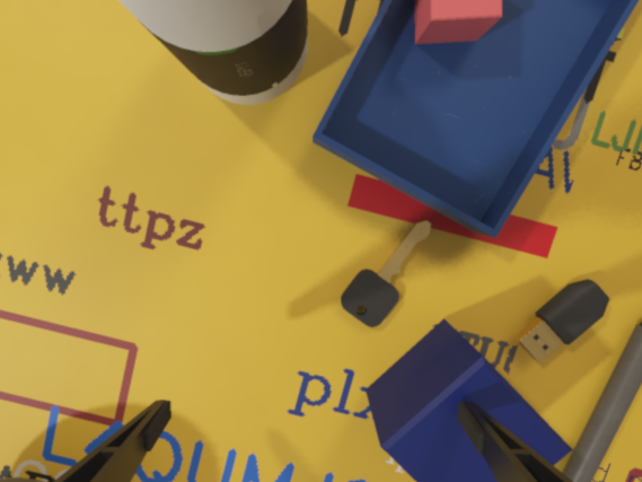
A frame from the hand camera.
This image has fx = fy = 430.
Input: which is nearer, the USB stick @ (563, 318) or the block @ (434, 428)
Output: The block
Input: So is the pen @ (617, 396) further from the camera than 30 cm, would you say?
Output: No
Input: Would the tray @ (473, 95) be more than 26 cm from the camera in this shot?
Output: No
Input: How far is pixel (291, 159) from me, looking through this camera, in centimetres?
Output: 16.1 cm
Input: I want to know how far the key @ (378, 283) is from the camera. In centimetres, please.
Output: 16.2 cm
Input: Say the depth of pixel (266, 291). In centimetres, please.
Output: 16.6 cm
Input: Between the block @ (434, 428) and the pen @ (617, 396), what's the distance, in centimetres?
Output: 8.5 cm
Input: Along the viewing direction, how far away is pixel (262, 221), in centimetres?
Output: 16.3 cm
